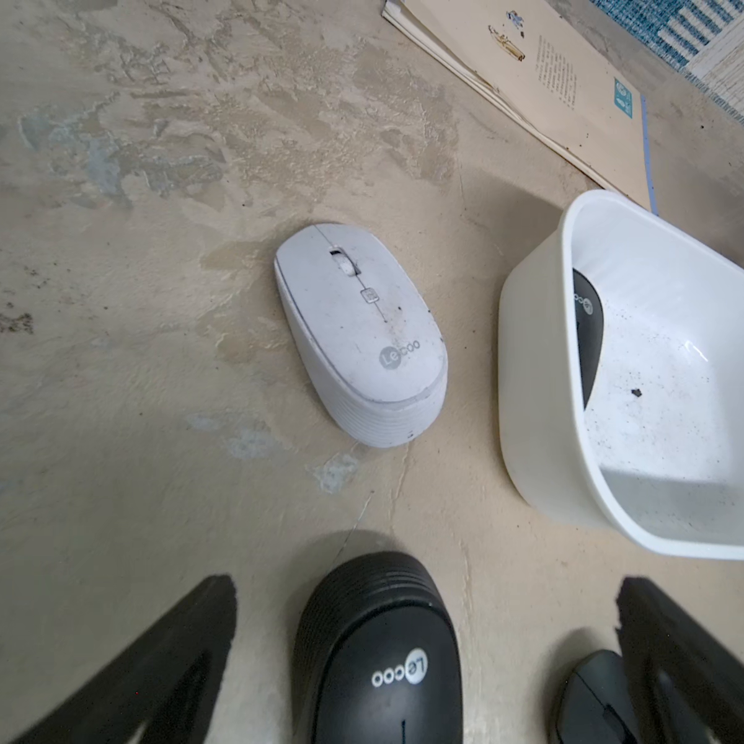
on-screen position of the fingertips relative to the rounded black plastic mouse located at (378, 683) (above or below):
Above
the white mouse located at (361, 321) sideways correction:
Left 2.9 cm
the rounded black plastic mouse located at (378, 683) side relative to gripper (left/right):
Left
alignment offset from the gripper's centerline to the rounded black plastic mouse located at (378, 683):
Left 1.7 cm; down 5.6 cm
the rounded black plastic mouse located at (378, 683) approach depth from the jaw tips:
1.2 cm
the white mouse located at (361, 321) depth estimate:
16.6 cm
